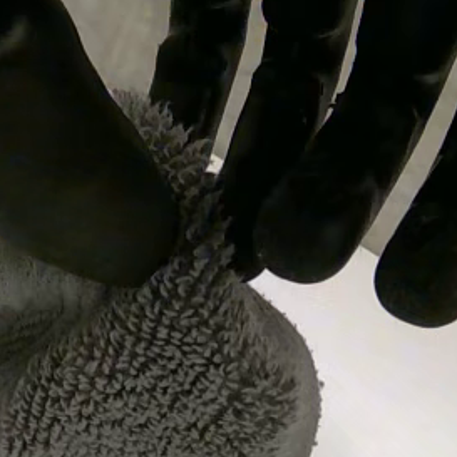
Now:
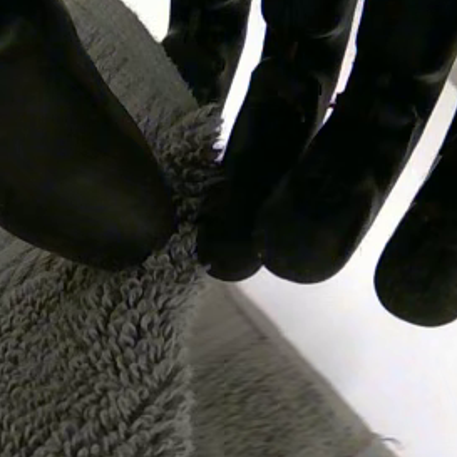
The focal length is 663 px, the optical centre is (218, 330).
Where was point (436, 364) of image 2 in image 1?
out of view
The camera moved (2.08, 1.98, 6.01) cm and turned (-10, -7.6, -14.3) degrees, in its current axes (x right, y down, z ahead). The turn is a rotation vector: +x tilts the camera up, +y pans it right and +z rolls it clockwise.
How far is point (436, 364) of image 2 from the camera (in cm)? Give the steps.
In image 1: out of view, so can't triangulate
Depth ≈ 28.6 cm
